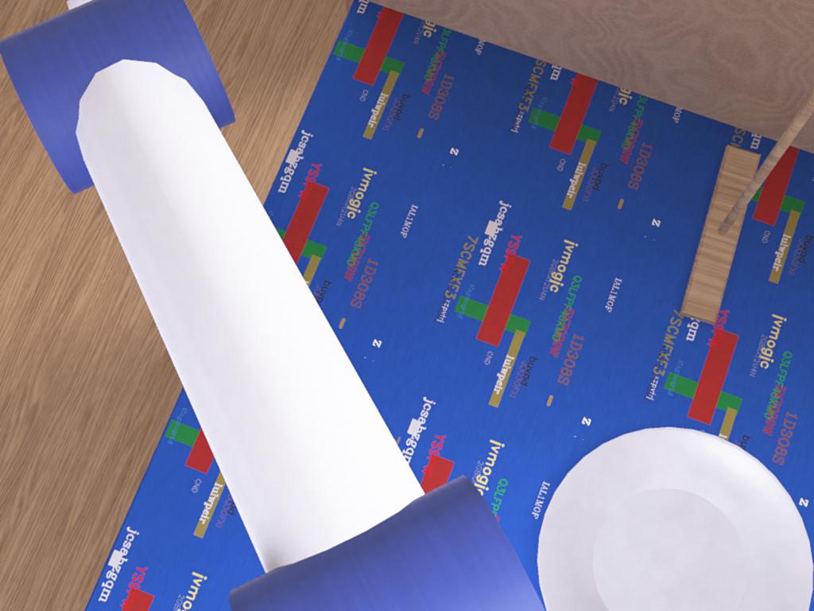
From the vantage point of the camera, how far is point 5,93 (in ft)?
7.025

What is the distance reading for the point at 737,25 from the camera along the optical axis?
3.224 ft

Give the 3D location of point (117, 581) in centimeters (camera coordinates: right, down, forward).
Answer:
(-23.4, 22.3, 102.6)

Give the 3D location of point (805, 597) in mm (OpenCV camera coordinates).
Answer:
(312, 228, 996)

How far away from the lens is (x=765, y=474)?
1022mm

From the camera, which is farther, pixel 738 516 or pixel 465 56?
pixel 465 56

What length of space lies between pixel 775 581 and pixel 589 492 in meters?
0.162

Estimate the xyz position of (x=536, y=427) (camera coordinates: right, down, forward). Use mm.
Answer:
(108, 102, 1059)

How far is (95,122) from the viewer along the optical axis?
0.685 metres

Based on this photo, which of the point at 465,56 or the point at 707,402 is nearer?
the point at 707,402

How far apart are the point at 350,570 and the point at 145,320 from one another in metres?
1.605

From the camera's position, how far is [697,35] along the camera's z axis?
1.016 meters

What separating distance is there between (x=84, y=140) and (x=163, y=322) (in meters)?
0.144

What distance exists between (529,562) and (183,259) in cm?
52.4

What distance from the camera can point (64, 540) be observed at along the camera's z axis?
6.352 feet

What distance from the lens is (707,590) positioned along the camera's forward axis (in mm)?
1017

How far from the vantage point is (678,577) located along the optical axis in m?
1.021

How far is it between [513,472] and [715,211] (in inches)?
11.28

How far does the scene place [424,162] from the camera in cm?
112.4

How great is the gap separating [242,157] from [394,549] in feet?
5.521
